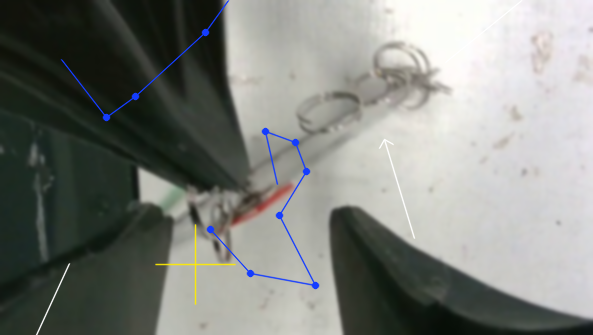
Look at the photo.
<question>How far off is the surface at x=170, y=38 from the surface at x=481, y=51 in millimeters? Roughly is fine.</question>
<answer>211mm</answer>
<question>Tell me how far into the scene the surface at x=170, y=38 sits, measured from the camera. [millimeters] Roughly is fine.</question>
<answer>106mm</answer>
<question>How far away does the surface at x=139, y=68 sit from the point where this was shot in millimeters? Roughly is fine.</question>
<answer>88mm</answer>
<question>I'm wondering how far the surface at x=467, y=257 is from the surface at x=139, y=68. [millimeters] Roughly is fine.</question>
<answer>256mm</answer>
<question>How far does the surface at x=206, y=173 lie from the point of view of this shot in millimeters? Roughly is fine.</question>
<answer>123mm</answer>
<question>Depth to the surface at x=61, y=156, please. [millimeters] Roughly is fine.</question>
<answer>304mm</answer>
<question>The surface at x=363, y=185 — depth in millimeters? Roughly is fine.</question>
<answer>294mm</answer>
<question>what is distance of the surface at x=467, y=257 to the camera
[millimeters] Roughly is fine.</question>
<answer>299mm</answer>
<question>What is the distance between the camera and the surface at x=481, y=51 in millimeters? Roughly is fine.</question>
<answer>273mm</answer>
